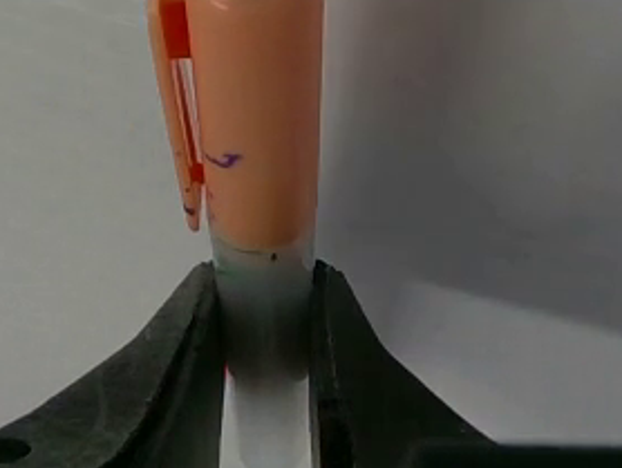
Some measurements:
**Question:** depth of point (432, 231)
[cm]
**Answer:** 14.8 cm

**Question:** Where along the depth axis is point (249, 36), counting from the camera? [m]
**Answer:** 0.085 m

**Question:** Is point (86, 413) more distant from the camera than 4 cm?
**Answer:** yes

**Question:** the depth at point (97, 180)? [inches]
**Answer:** 6.8 in

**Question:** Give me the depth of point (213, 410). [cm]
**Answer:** 12.0 cm

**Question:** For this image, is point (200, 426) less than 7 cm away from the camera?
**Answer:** no

